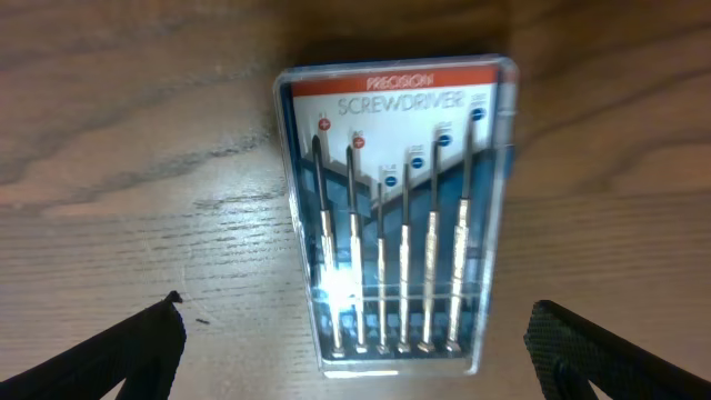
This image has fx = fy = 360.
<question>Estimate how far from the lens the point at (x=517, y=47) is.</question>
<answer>Around 11.3 cm.</answer>
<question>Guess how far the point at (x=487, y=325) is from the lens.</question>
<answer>Around 16.8 cm.</answer>
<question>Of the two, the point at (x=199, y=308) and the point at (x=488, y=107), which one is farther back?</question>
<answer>The point at (x=199, y=308).</answer>
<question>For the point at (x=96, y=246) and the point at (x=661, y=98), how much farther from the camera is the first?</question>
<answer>Around 3.4 cm.</answer>
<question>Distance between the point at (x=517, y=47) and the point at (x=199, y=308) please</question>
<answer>Around 16.7 cm.</answer>
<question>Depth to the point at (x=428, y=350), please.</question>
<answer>Around 16.3 cm.</answer>
